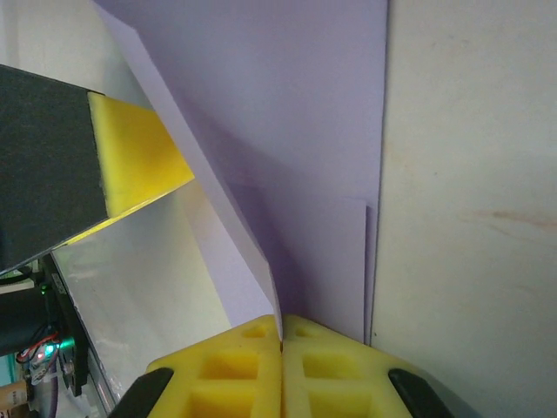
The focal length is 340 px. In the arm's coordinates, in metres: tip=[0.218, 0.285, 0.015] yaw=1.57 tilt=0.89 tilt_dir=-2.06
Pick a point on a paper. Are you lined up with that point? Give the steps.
Paper: pixel (296, 131)
Spot straight below the gripper: (296, 325)
Offset right in the picture ≈ 0.004 m
Offset up in the picture ≈ 0.053 m
Picture right, in the arm's axes = (cos(yaw), sin(yaw)) = (cos(1.57), sin(1.57)) = (0.001, 1.000)
Picture up, in the arm's axes = (-sin(yaw), cos(yaw)) = (-1.000, 0.001)
Move = offset right * picture right + offset up * picture up = 0.004 * (0.001, 1.000) + 0.053 * (-1.000, 0.001) = (-0.053, 0.004) m
Goal = tip + move = (0.218, 0.285) + (-0.053, 0.004) = (0.165, 0.289) m
Length of the move = sqrt((-0.053)^2 + 0.004^2) = 0.053 m
Lined up (within 0.02 m)? 0.053 >= 0.02, so no
